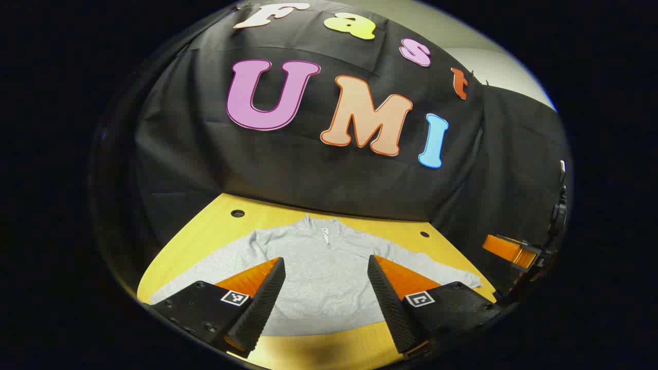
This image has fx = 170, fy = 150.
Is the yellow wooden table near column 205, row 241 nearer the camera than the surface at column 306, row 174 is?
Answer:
Yes.
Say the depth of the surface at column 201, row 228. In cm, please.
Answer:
37.6 centimeters or so.
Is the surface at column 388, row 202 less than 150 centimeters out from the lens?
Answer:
Yes.
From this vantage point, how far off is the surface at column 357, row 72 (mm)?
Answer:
443 millimeters.
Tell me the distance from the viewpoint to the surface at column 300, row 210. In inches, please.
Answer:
The camera is 26.3 inches from the surface at column 300, row 210.
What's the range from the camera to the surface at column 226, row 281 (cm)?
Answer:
About 8.2 centimeters from the camera.
